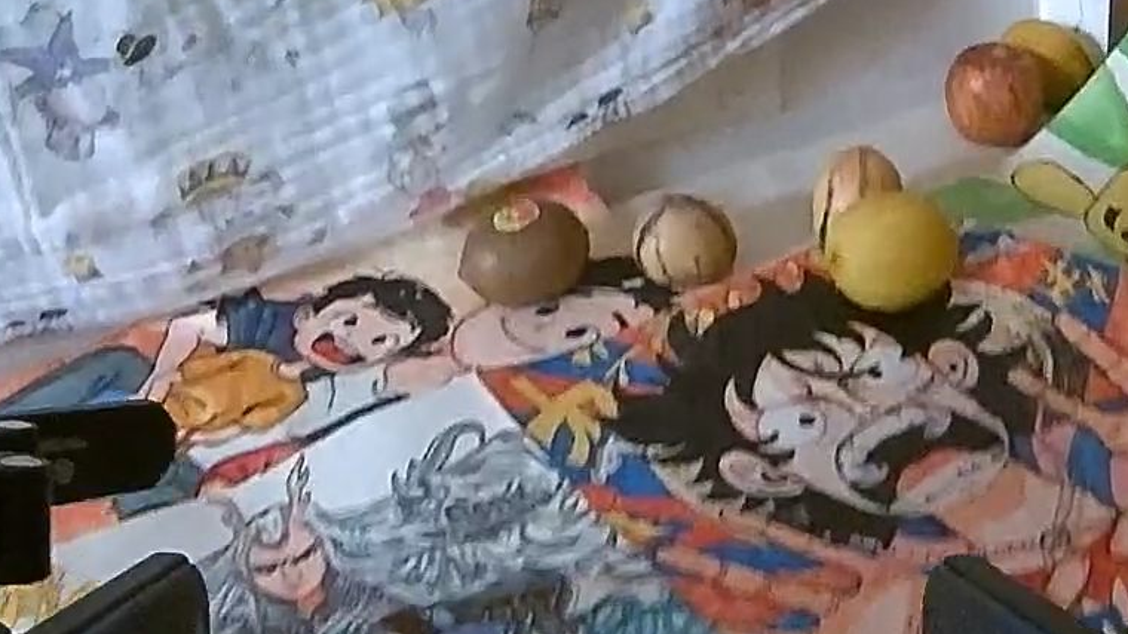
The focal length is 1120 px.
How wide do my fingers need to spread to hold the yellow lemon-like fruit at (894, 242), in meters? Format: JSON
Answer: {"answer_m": 0.061}
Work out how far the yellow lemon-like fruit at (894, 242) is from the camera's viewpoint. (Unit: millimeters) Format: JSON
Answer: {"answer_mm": 491}
